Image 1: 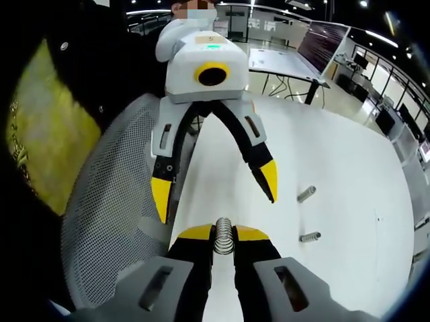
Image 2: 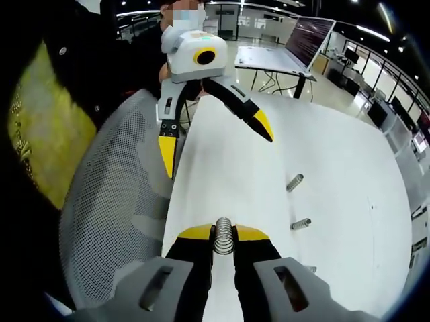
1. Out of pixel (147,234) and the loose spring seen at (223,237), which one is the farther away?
pixel (147,234)
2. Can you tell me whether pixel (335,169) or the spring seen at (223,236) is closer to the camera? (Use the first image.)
the spring seen at (223,236)
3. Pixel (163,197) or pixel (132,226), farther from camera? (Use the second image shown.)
pixel (163,197)
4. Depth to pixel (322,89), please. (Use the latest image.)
approx. 238.9cm
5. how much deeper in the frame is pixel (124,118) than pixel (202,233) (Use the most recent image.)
approx. 11.5cm
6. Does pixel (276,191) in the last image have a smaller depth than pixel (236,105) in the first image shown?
no
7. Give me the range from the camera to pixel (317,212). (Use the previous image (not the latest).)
approx. 24.8cm
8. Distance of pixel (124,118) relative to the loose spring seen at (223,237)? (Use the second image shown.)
approx. 25.3cm
